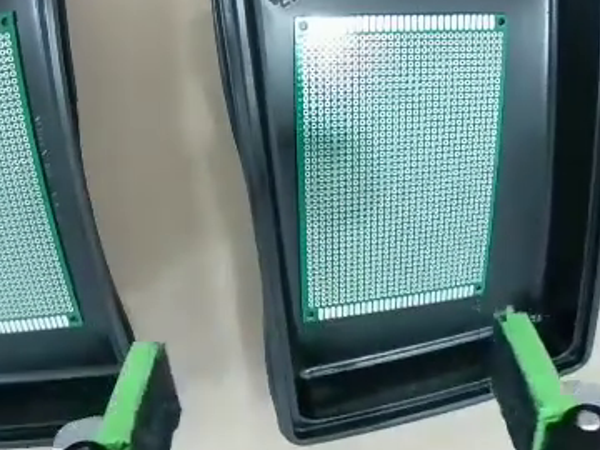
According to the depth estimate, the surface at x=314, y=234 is 0.225 meters from the camera.
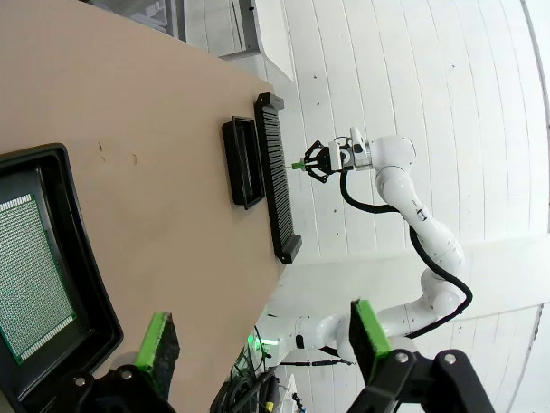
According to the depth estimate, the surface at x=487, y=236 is 1.848 meters from the camera.
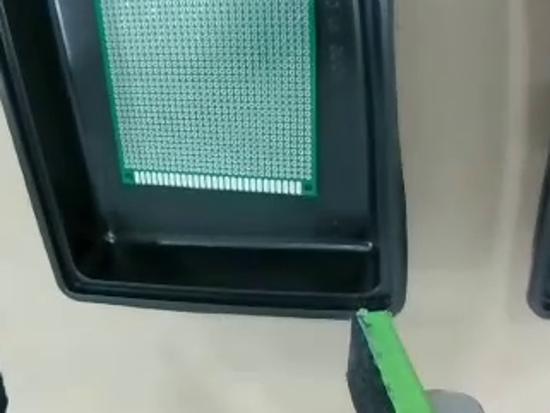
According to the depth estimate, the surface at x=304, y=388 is 0.291 meters from the camera.
